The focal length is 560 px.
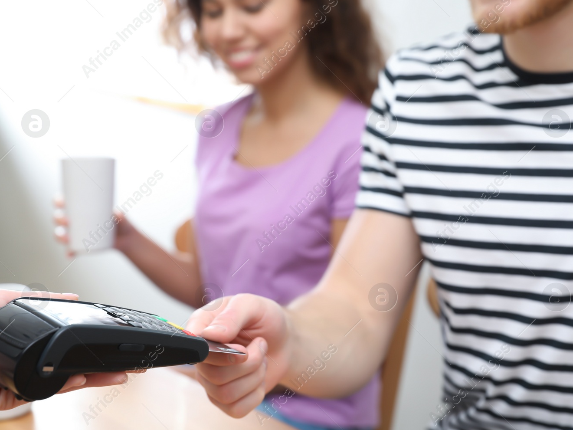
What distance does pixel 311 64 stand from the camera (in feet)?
3.40

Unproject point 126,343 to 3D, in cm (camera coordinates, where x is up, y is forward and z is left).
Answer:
(-8, 37, 10)

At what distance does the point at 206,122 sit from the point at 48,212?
124 centimetres

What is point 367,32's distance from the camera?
1.07m

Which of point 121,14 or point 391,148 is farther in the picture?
point 121,14

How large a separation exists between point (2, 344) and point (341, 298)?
0.38 meters

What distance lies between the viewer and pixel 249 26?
941 mm

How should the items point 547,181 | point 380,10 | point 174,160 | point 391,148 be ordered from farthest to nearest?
1. point 174,160
2. point 380,10
3. point 391,148
4. point 547,181

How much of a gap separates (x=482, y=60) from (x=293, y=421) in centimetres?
53

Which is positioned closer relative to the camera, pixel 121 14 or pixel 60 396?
pixel 60 396

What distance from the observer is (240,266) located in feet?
3.07

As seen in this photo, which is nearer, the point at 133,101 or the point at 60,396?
the point at 60,396

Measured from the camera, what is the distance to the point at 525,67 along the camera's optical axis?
598mm

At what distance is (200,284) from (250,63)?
0.43m

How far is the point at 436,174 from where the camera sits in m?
0.64

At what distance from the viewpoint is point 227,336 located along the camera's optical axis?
43cm

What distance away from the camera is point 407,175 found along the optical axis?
65 cm

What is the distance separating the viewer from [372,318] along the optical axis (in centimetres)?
65

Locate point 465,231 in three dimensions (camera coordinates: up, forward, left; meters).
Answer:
(-0.02, 0.61, -0.19)

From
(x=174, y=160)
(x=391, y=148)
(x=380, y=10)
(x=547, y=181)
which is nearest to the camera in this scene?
(x=547, y=181)

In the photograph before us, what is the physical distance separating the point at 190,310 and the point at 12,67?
1.14 meters

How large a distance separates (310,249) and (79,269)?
4.51 ft

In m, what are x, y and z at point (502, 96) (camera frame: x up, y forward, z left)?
(0.13, 0.61, -0.24)
